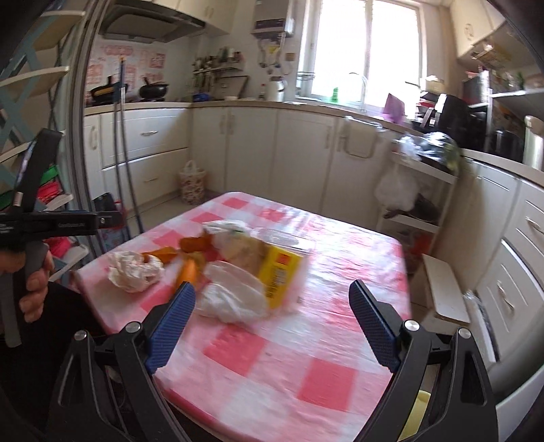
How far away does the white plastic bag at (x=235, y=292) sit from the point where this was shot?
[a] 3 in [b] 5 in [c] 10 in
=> c
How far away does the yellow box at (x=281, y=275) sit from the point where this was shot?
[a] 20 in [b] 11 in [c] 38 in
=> b
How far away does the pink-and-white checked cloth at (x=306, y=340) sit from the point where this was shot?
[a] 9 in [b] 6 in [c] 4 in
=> a
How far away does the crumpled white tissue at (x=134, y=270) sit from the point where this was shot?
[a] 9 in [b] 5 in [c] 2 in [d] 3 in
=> a
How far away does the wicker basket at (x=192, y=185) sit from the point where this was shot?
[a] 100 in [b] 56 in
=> b
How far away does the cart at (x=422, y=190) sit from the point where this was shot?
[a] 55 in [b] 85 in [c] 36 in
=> c
